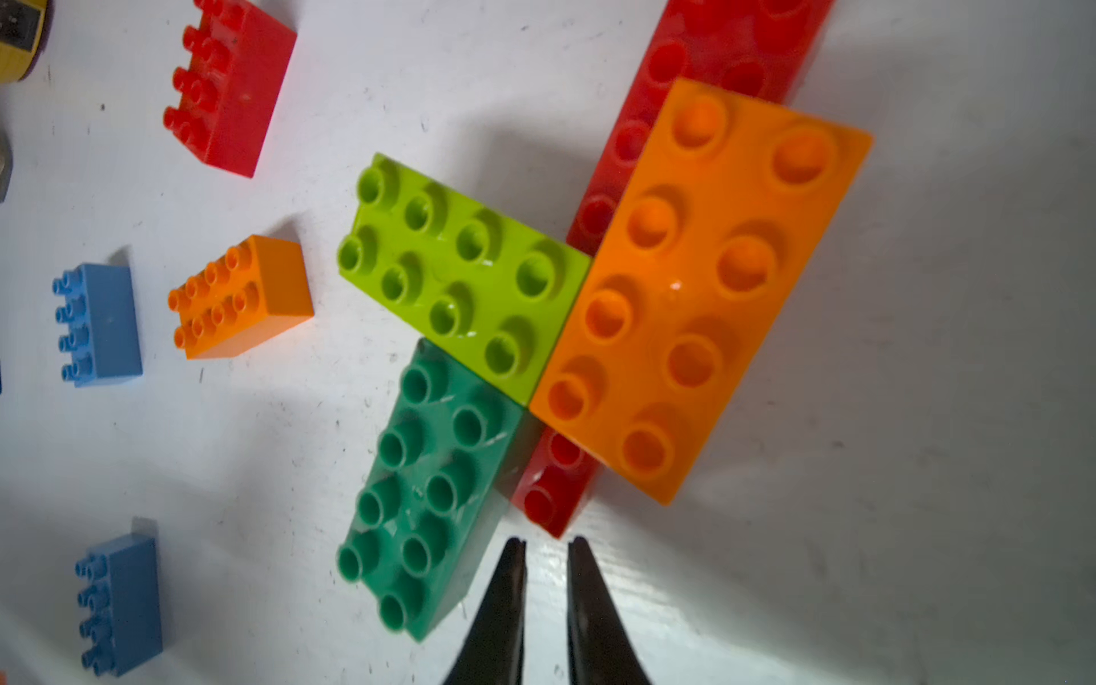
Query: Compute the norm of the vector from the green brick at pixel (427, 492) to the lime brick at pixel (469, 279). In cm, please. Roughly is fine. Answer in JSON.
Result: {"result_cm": 5}
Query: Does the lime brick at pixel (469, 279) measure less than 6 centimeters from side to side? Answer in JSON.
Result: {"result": true}
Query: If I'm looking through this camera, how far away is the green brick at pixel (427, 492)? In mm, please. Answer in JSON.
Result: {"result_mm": 86}
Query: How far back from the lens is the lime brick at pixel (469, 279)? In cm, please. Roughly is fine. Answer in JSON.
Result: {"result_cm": 9}
